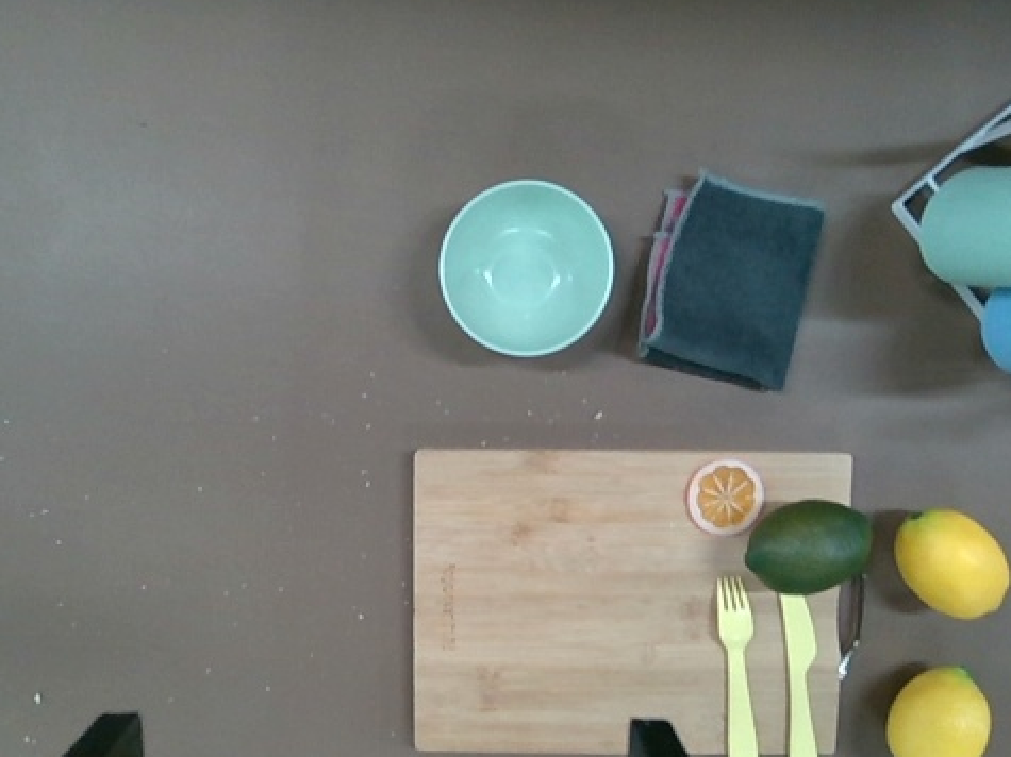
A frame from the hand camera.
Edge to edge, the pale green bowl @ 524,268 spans 12.1 cm.
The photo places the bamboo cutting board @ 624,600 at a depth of 62.8 cm.
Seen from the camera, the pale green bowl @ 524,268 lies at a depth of 60.5 cm.
